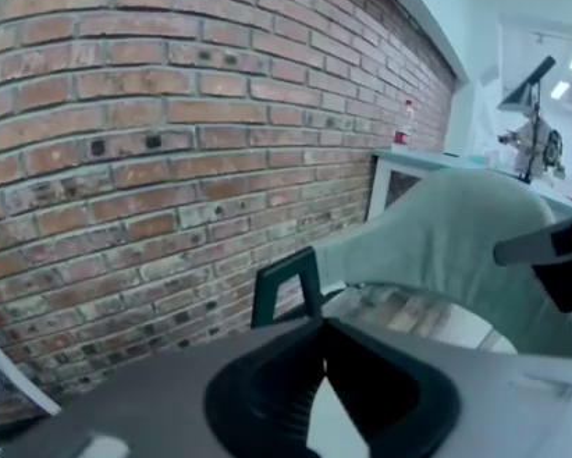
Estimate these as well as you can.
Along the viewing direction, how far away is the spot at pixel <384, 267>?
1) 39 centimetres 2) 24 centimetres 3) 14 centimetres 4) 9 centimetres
1) 39 centimetres
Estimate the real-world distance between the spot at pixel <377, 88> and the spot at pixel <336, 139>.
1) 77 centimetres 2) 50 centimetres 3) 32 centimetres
3) 32 centimetres
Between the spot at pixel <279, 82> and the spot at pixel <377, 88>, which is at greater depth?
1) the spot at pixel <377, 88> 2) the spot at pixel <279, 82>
1) the spot at pixel <377, 88>
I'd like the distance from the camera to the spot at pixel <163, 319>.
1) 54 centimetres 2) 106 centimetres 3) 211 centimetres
1) 54 centimetres
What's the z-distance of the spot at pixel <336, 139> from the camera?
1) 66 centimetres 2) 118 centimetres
1) 66 centimetres
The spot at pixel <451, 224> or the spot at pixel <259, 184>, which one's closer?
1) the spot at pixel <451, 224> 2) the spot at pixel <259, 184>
1) the spot at pixel <451, 224>
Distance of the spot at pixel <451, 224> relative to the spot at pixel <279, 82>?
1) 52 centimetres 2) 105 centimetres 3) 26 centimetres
1) 52 centimetres
